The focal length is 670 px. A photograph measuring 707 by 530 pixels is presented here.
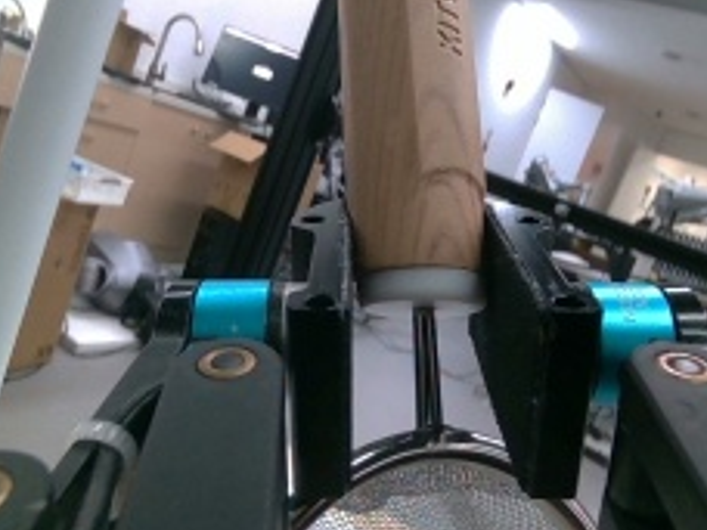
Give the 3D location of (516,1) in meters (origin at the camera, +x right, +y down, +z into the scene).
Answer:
(1.370, -2.220, 5.540)

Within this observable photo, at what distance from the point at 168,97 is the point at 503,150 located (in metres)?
3.492

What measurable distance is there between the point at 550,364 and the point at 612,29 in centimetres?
607.0

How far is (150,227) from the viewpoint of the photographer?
9.976 feet

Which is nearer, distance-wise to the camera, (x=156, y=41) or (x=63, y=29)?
(x=63, y=29)

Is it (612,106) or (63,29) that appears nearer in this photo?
(63,29)

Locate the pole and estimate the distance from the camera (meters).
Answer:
[41, 153], 0.181 meters

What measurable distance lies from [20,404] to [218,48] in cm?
215.4

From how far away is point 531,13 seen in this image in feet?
18.175

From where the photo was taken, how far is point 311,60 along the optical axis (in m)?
1.342

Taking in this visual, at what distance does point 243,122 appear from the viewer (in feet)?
11.003

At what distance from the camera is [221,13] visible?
335.8 centimetres

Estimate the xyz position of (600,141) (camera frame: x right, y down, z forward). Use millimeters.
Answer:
(2065, -1043, 5588)

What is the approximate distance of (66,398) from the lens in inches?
73.87

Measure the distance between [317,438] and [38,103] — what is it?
0.140 m

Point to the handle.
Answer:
(407, 60)

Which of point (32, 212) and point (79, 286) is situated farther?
point (79, 286)

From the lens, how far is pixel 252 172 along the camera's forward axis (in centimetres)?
306.0

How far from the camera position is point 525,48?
18.221 ft
